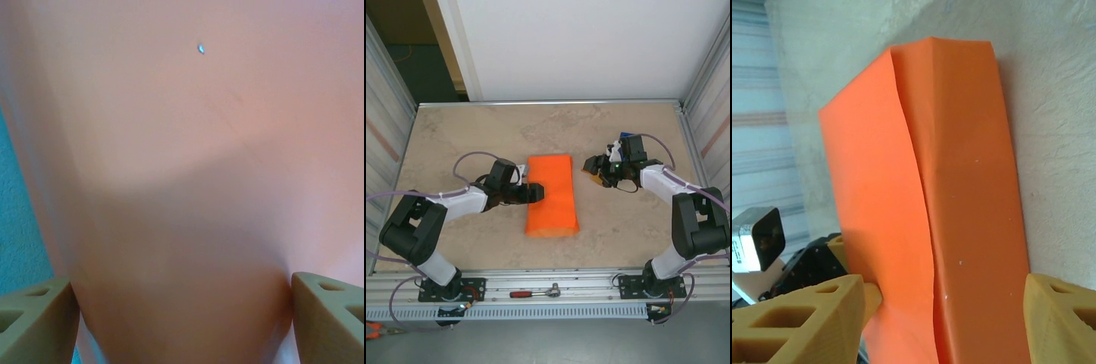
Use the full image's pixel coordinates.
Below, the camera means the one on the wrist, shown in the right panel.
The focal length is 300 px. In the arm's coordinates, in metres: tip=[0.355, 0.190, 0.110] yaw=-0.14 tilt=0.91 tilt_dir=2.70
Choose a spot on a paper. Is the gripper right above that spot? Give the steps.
Paper: at (929, 189)
Where the gripper would land: (1095, 219)
Error right in the picture ≈ -0.050 m
Error up in the picture ≈ 0.017 m
Picture right, in the arm's axes = (cos(yaw), sin(yaw)) = (cos(-0.14), sin(-0.14)) = (0.990, -0.140)
Picture up, in the arm's axes = (-sin(yaw), cos(yaw)) = (0.140, 0.990)
Move = error right × picture right + error up × picture up = -0.050 × (0.990, -0.140) + 0.017 × (0.140, 0.990) = (-0.047, 0.024) m
New position = tip + move = (0.355, 0.190) + (-0.047, 0.024) = (0.308, 0.214) m
Length of the move = √((-0.047)² + 0.024²) = 0.053 m
Lined up (within 0.02 m)? 0.053 ≥ 0.02, so no
